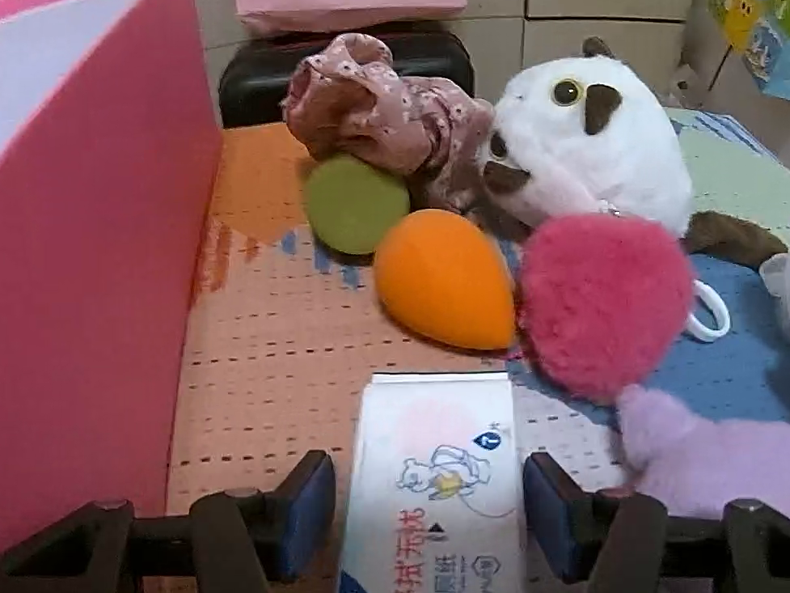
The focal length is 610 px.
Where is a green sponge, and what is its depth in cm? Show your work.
Location: (356, 201)
Endpoints: (331, 248), (372, 166)
Span in pixels = sqrt((372 - 331)^2 + (248 - 166)^2) = 92 px
True span: about 3.4 cm
Distance from the camera = focal length * true span / span in pixels = 610 * 3.4 / 92 = 22.5 cm
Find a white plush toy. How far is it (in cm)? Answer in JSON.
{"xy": [601, 150], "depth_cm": 19.6}
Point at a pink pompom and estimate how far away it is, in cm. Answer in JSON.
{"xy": [606, 303], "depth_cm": 17.1}
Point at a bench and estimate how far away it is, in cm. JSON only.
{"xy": [270, 344], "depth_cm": 20.4}
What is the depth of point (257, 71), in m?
0.737
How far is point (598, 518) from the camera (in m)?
0.107
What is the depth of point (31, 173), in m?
0.096
